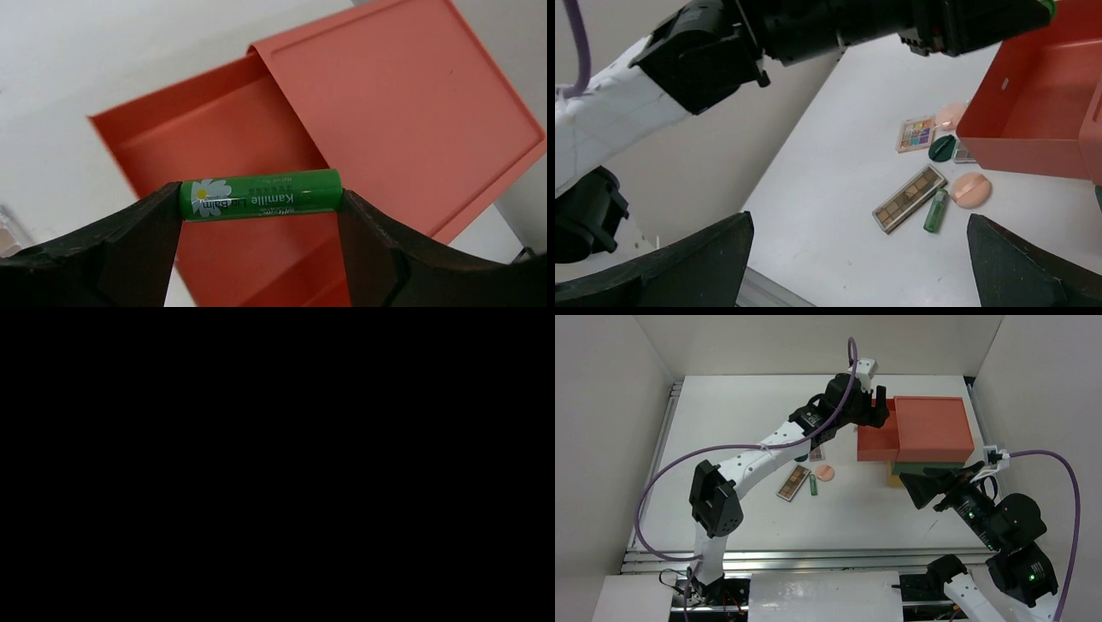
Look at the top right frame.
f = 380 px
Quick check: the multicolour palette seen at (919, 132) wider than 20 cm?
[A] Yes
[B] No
B

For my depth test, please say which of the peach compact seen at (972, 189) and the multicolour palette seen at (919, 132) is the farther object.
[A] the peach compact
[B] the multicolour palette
B

